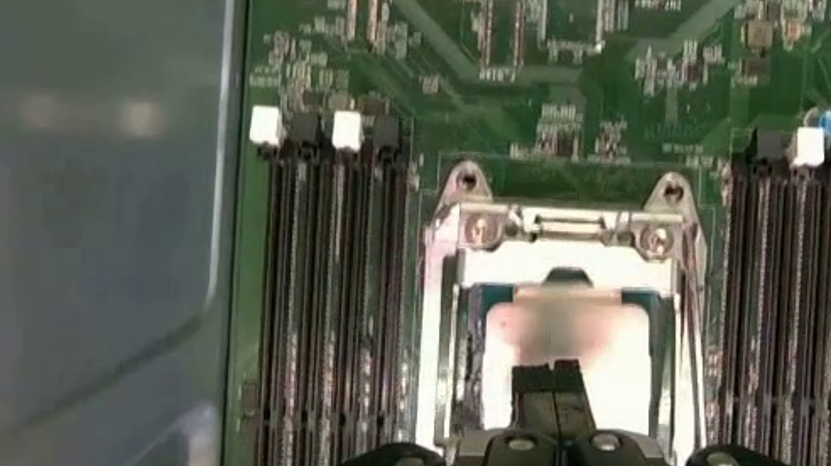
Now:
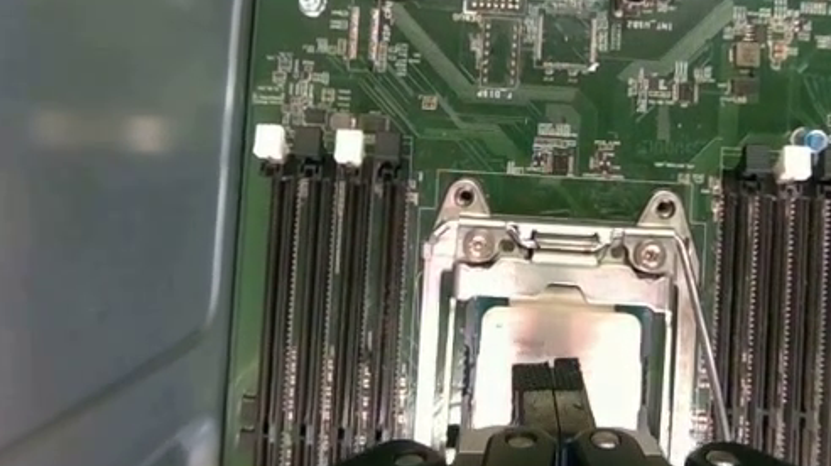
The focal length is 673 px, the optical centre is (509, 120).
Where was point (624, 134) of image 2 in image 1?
[630, 116]
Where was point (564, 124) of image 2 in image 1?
[569, 105]
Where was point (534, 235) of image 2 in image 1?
[538, 219]
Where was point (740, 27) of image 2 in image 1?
[752, 5]
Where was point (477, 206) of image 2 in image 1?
[479, 190]
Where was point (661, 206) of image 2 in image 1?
[668, 190]
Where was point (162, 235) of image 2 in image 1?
[156, 222]
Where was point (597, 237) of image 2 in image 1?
[602, 221]
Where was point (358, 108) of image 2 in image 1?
[357, 90]
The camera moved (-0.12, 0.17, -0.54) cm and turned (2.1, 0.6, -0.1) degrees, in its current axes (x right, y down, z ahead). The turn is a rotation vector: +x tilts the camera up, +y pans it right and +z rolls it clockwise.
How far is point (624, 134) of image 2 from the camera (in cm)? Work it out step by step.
Same point in image 1: (630, 116)
Lens distortion: small
Corrected for the turn = (630, 116) rotated by (-2.1, -0.6, 0.1) degrees = (623, 141)
Parallax in y = 141 − 134 = 7 px, too small to triangulate
Depth by eye ≈ 18.8 cm
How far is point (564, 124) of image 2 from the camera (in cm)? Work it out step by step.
Same point in image 1: (569, 105)
Lens distortion: small
Corrected for the turn = (569, 105) rotated by (-2.1, -0.6, 0.1) degrees = (562, 130)
Parallax in y = 130 − 124 = 6 px, too small to triangulate
Depth by eye ≈ 18.8 cm
